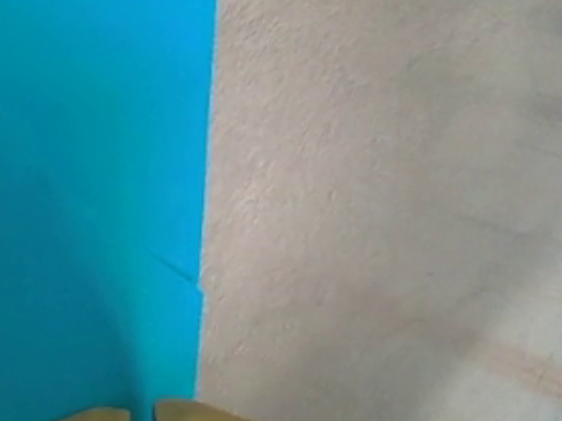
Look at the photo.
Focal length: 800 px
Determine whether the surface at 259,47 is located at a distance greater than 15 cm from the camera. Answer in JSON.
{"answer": false}
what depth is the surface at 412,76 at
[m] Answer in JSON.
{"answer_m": 0.143}
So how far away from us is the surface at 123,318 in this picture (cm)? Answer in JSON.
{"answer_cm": 9.1}
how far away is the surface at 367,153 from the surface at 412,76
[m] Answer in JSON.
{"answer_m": 0.017}
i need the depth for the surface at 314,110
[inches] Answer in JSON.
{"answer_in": 4.6}
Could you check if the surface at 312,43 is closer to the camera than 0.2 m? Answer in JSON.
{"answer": true}
